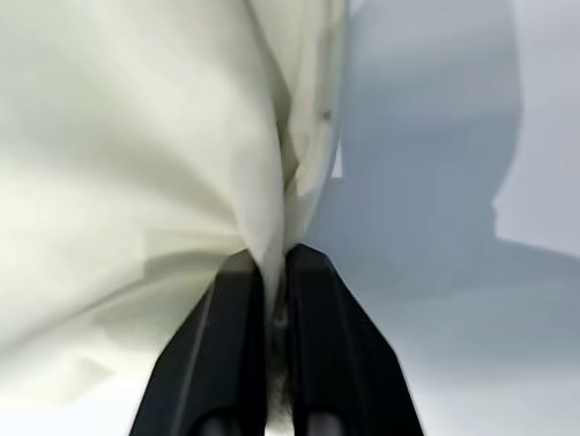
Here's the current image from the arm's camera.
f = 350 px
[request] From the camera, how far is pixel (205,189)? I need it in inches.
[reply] 3.7 inches
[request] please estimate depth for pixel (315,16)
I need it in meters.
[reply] 0.095 meters
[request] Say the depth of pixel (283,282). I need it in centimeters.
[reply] 7.4 centimeters
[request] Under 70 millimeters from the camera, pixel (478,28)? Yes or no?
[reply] no
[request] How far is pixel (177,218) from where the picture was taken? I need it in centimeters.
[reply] 9.5 centimeters
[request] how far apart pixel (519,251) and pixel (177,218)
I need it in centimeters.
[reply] 9.1 centimeters
